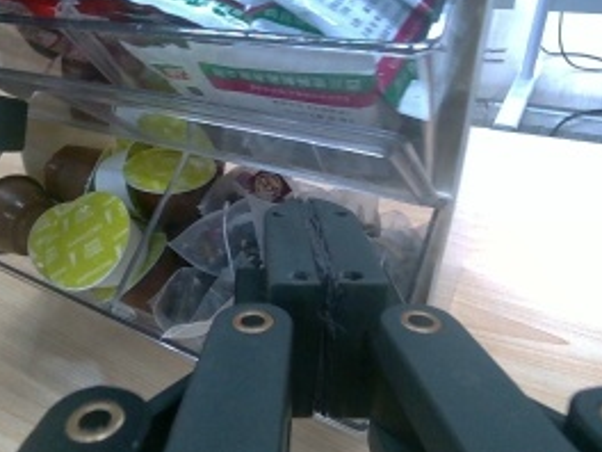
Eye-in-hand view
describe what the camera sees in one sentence A dark gripper is in front of a clear plastic organizer holding brown cups with yellow-green lids, clear wrappers and some packets on the upper level.
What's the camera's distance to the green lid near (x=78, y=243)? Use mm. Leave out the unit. 245
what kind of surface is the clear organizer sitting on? It's on a light wood-look surface.
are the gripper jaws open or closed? The jaws look closed, pressed together.
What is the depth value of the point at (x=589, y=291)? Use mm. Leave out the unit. 317
